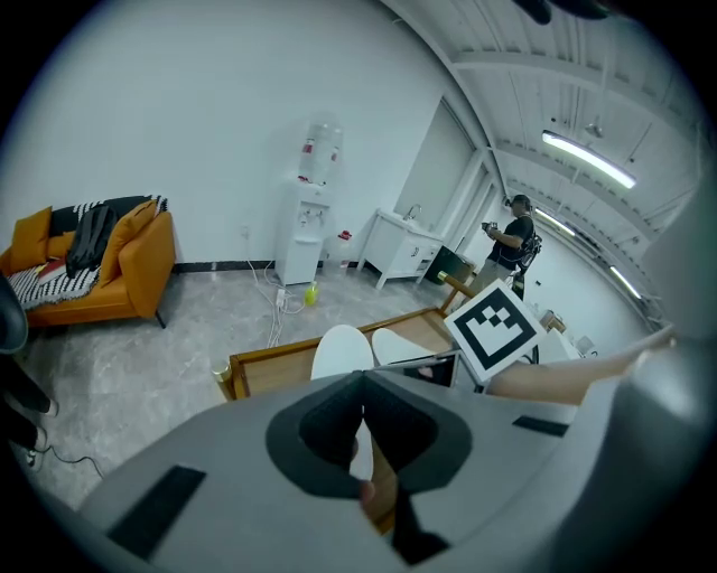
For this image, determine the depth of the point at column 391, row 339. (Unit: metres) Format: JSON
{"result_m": 0.38}
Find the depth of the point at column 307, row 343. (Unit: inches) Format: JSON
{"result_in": 11}
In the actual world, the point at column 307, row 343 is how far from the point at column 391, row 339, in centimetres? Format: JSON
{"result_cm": 20}
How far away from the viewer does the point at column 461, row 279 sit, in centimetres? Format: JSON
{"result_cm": 318}
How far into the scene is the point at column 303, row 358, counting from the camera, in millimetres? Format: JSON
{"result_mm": 269}
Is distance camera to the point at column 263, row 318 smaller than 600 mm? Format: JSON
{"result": false}
